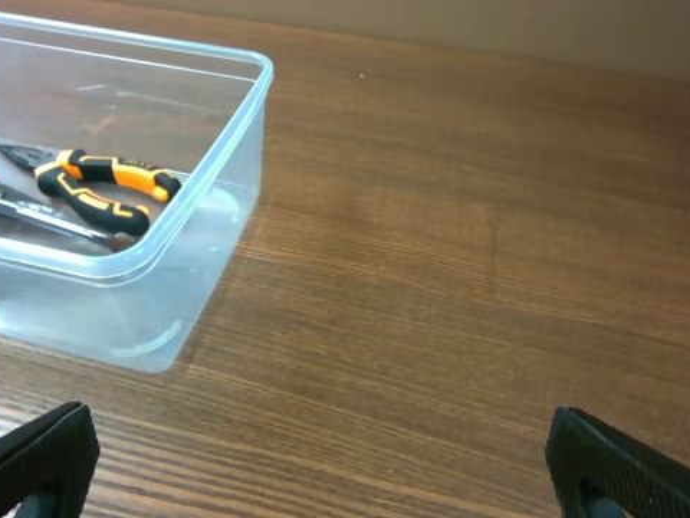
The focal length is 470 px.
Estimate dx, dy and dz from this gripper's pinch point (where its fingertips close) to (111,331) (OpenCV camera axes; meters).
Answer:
(-0.102, -0.001, 0.112)

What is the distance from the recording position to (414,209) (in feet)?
1.149

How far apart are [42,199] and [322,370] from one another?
9.32 inches

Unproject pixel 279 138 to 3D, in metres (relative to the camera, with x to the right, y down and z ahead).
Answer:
(-0.056, -0.103, 0.397)

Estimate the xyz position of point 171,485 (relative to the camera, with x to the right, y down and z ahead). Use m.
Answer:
(-0.078, 0.101, 0.205)

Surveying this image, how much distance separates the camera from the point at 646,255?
0.339 metres

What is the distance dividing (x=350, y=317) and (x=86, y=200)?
185 mm

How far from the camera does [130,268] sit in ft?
0.531

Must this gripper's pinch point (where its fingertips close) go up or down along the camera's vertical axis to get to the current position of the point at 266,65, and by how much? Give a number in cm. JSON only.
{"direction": "up", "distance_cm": 14.7}

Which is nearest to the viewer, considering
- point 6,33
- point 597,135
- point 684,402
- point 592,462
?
point 592,462

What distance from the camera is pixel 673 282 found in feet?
1.058

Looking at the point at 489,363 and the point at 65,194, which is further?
the point at 65,194

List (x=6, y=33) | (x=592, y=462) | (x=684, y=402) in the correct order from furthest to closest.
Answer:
(x=6, y=33)
(x=684, y=402)
(x=592, y=462)

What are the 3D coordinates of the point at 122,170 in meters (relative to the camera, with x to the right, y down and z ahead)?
(-0.154, -0.061, 0.316)

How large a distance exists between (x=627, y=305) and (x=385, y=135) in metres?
0.229

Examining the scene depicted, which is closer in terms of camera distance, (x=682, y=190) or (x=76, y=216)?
(x=76, y=216)

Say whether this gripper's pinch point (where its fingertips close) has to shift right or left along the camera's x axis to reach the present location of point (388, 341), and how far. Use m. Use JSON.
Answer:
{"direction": "right", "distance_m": 0.029}

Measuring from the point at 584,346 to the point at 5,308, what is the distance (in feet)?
1.015

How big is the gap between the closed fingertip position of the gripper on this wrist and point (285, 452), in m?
0.139

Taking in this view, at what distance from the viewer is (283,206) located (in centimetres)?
33.9

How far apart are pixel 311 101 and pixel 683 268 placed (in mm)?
331

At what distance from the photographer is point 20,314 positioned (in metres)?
0.210

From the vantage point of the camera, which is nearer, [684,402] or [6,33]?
[684,402]

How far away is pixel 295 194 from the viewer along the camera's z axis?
34.9 cm

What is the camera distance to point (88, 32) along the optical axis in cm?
28.5

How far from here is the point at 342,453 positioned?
222 millimetres

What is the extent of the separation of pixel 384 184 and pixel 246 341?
17.3 cm
